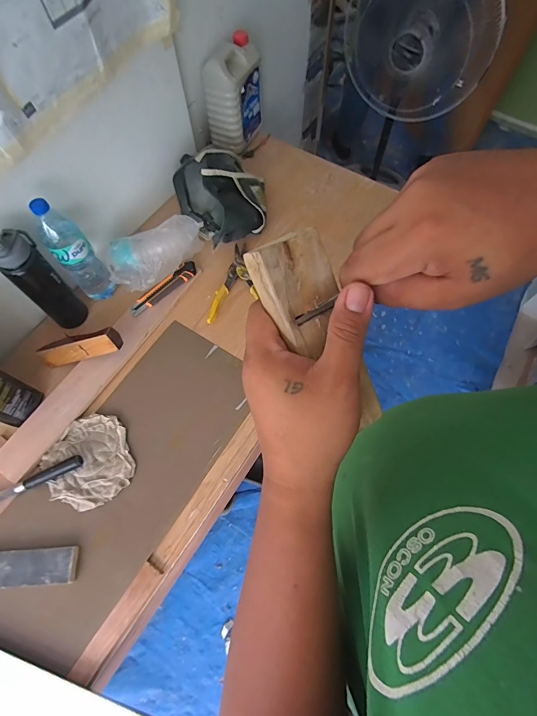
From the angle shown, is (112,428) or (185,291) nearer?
(112,428)

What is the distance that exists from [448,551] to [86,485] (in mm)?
710

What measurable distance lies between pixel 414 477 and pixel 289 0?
1.52 meters

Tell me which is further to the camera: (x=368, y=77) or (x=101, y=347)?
(x=368, y=77)

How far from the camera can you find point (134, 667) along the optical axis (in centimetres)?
110.4

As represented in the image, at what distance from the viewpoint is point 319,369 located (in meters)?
0.21

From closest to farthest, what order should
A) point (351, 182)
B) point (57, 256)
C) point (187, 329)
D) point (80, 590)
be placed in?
1. point (80, 590)
2. point (57, 256)
3. point (187, 329)
4. point (351, 182)

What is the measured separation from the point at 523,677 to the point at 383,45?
1.56m

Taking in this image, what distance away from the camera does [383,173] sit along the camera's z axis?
6.393 ft

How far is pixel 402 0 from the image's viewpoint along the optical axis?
3.487 feet

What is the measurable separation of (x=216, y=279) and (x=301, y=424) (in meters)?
0.77

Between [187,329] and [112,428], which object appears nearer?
[112,428]

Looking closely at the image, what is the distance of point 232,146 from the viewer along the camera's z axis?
1.08 meters

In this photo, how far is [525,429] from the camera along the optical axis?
0.23 m

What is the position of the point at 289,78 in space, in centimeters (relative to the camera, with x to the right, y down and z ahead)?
(8.0, -107.3, 136.8)

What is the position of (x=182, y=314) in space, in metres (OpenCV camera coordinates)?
(-0.211, -0.108, 0.878)

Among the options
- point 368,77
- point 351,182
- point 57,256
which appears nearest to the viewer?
point 57,256

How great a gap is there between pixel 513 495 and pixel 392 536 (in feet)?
0.24

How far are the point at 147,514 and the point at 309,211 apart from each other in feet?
2.83

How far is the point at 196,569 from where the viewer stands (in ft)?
3.98

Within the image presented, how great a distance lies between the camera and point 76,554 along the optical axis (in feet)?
2.15

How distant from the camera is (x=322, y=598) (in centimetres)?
21.9

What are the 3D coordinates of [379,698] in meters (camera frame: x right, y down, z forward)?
(0.052, 0.159, 0.166)
